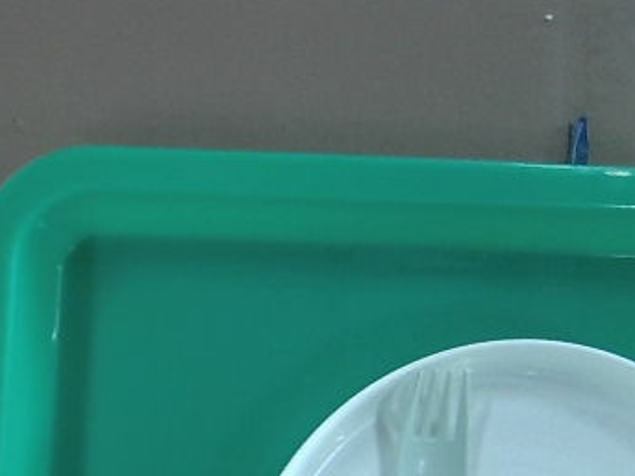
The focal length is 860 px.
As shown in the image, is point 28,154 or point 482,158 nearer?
point 28,154

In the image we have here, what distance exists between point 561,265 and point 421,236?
53 millimetres

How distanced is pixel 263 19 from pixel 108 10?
5.5 cm

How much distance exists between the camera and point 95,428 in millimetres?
278

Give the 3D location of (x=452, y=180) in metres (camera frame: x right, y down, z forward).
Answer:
(0.042, -0.018, 0.279)

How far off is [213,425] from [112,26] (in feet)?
0.473

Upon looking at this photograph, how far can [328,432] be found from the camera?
26.4 cm

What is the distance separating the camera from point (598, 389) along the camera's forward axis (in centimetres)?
28.6

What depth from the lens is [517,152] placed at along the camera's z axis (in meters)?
0.321

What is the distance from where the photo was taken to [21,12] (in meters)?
0.299

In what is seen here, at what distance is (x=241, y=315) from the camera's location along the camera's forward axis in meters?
0.294

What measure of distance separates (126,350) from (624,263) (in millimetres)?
175

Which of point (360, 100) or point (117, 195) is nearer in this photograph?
point (117, 195)

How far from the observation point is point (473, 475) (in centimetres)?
27.9

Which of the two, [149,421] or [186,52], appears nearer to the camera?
[149,421]

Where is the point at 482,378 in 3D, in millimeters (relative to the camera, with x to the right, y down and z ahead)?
(52, 45, 280)

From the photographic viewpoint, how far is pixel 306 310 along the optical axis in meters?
0.299

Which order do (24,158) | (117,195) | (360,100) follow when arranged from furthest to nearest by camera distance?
(360,100), (24,158), (117,195)

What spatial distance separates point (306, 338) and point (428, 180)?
0.068m

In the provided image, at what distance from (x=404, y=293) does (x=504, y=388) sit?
0.047 metres

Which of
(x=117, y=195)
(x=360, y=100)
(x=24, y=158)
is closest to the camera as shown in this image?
(x=117, y=195)

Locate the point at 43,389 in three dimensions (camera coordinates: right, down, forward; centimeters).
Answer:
(-8.8, 4.9, 26.6)

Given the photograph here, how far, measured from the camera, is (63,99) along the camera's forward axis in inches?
11.71
